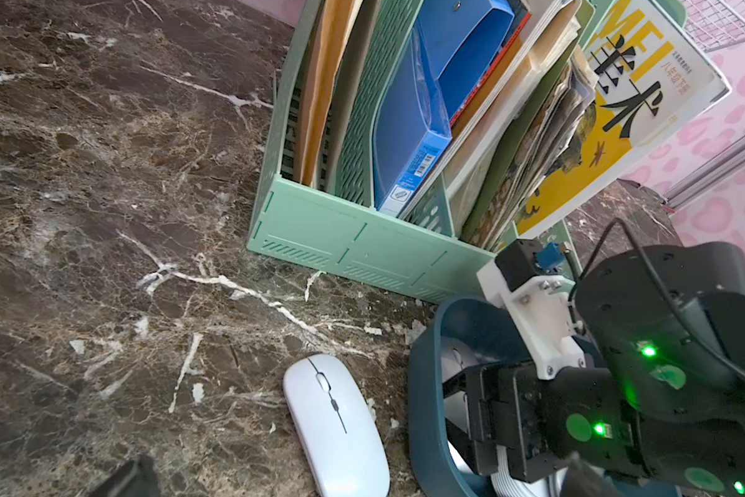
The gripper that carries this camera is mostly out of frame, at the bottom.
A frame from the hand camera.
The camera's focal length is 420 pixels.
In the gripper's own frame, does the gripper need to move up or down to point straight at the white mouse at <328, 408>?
Shift down.

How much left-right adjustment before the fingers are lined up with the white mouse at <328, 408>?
My estimate is 1.9 centimetres left.

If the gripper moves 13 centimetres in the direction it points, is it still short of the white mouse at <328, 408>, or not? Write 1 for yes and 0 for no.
1

